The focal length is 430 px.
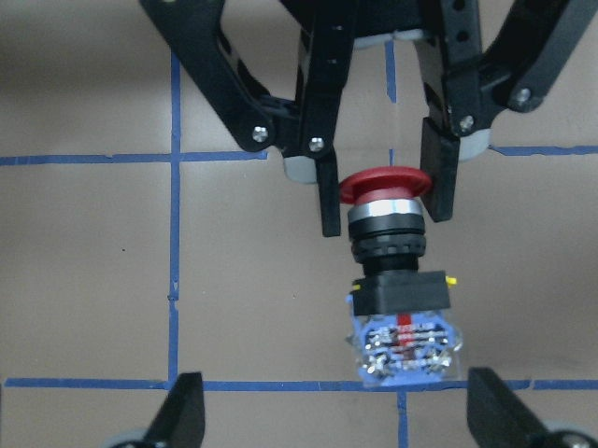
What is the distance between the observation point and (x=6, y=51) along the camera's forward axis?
1.610 feet

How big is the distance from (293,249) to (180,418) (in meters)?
0.341

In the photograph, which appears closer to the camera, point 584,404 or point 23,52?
point 584,404

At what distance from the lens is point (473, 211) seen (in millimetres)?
452

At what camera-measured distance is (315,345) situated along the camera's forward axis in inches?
17.68

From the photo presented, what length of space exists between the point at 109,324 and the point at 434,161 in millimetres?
416

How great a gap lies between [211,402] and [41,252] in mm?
247

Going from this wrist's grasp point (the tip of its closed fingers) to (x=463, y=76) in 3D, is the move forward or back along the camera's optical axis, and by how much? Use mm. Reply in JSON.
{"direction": "back", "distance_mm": 25}

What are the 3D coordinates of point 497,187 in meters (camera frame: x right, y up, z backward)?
(0.202, 0.036, -0.452)

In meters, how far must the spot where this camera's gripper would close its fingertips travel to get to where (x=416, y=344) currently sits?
0.034

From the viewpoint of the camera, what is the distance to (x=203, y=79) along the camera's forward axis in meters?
0.128

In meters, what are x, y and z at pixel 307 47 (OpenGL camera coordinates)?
(0.001, 0.051, -0.125)

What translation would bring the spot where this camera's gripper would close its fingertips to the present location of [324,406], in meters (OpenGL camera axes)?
(0.010, -0.131, -0.284)

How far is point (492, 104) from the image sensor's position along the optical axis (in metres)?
0.144

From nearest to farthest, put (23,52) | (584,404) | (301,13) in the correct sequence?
(301,13), (584,404), (23,52)

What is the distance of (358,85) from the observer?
46.8cm

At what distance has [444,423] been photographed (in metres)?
0.437

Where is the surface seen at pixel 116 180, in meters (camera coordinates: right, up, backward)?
(-0.206, 0.044, -0.473)

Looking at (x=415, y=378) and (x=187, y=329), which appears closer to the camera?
(x=415, y=378)

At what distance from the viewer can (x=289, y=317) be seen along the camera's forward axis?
45.3 centimetres

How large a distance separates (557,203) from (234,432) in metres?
0.412

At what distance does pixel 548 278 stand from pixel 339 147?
10.06 inches

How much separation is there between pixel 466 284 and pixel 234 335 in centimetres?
24.8

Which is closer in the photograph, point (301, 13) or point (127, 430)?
point (301, 13)

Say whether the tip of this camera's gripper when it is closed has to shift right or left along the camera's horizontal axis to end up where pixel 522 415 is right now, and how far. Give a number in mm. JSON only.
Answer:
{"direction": "right", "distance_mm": 47}

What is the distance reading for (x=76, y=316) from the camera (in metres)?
0.463

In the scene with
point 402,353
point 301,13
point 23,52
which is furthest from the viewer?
point 23,52
